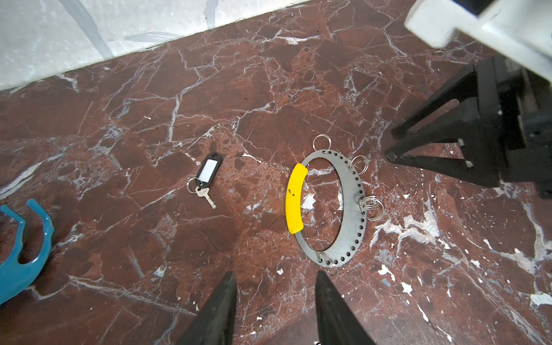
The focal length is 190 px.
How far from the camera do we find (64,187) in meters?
0.240

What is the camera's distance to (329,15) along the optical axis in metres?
0.399

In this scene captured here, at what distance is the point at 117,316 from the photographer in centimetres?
18.4

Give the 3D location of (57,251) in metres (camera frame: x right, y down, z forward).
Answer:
(-0.235, 0.080, 0.208)

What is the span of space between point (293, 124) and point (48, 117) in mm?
365

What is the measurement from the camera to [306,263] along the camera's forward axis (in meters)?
0.204

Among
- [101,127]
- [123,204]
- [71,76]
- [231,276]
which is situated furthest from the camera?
[71,76]

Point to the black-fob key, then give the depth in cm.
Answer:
(205, 176), 24.1 cm

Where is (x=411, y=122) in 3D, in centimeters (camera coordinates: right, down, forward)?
(14.0, -4.7, 19.8)

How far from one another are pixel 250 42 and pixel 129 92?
221mm

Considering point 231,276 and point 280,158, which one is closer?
point 231,276

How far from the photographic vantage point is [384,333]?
17.9cm

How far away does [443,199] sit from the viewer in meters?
0.234

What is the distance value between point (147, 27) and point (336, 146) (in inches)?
16.01

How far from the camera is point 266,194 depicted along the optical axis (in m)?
0.236

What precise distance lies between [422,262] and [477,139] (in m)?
0.132

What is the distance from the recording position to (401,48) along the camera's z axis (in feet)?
1.167

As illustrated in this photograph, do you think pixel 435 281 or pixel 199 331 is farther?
pixel 435 281
